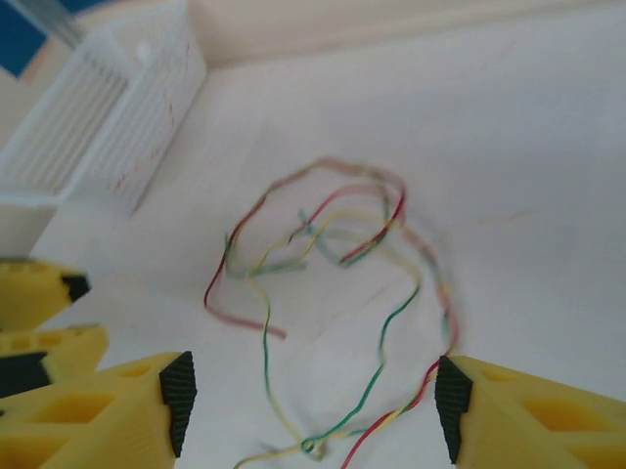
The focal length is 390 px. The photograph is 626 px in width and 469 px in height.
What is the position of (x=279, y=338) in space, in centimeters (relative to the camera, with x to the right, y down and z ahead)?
(-2.8, 9.2, 34.1)

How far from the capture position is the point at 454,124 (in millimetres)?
359

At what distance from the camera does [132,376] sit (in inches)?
3.02

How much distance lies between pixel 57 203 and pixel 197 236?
160mm

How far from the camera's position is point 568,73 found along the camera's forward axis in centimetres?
33.0

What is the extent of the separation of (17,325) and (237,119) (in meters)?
0.36

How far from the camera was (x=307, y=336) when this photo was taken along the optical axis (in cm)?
32.9

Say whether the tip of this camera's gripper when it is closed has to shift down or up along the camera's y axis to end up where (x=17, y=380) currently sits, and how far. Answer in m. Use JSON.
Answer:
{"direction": "down", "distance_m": 0.031}

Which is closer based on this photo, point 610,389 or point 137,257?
point 610,389

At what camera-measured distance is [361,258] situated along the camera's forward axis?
0.34m

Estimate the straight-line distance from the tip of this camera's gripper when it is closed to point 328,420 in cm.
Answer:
22.3

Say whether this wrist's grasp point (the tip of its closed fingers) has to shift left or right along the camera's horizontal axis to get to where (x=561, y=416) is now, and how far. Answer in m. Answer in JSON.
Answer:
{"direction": "right", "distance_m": 0.045}

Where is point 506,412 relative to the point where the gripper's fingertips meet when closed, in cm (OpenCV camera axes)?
(3.2, -0.3, -2.9)

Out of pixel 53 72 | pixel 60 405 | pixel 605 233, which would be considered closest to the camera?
pixel 60 405

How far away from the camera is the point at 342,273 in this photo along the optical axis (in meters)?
0.34

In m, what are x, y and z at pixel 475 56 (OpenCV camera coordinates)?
(0.166, -0.180, 0.385)

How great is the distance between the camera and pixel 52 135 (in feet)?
2.02

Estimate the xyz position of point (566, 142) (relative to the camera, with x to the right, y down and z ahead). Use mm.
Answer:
(204, -74, 303)

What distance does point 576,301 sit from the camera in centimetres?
25.2

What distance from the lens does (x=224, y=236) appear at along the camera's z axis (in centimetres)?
42.9

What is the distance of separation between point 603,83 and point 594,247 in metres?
0.15

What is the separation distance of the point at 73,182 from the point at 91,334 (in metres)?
0.29

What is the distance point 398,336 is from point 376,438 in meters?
0.07

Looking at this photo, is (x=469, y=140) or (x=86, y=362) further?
(x=469, y=140)

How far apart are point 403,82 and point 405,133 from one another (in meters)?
0.07

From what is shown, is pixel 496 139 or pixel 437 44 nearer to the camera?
pixel 496 139

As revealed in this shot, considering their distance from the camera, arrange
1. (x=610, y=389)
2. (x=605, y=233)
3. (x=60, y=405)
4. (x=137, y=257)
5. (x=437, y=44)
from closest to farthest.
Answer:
(x=60, y=405) < (x=610, y=389) < (x=605, y=233) < (x=437, y=44) < (x=137, y=257)
